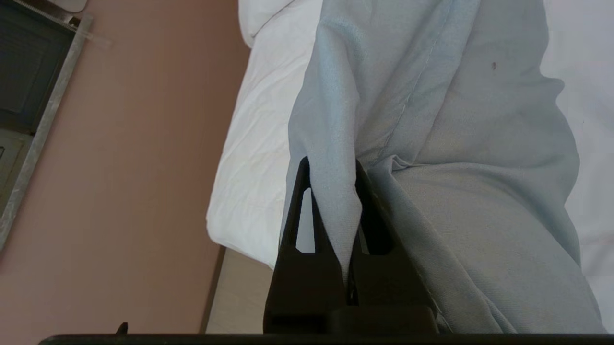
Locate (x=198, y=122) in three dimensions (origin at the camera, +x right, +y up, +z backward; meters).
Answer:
(-0.669, 0.317, -1.893)

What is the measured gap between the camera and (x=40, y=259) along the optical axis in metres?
1.357

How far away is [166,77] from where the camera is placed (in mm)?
1763

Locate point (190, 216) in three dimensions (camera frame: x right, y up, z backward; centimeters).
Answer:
(-70.2, -25.6, -184.7)

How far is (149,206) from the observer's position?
1685 mm

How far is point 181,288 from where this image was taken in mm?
1799

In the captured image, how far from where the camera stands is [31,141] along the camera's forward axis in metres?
1.352

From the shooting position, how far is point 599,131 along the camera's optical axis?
0.419 meters

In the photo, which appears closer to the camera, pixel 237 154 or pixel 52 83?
pixel 237 154

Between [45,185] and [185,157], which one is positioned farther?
[185,157]

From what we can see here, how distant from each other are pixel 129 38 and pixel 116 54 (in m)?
0.121

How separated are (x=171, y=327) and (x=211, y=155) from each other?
3.369 feet

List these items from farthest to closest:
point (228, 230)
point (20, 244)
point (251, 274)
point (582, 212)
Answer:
point (251, 274) → point (20, 244) → point (228, 230) → point (582, 212)

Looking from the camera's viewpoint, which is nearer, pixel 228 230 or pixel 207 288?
pixel 228 230

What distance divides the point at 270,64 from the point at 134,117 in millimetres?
973

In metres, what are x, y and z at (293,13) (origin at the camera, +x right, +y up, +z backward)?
(-0.050, 0.563, -1.079)

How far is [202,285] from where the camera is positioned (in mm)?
1891

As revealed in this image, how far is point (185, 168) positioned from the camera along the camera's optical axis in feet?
6.015

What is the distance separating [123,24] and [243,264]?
1471 mm

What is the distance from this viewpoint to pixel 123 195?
5.230 feet

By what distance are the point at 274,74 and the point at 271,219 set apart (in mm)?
506

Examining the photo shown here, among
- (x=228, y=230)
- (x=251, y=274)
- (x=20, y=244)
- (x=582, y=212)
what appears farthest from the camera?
(x=251, y=274)

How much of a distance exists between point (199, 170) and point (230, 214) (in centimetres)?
101.1
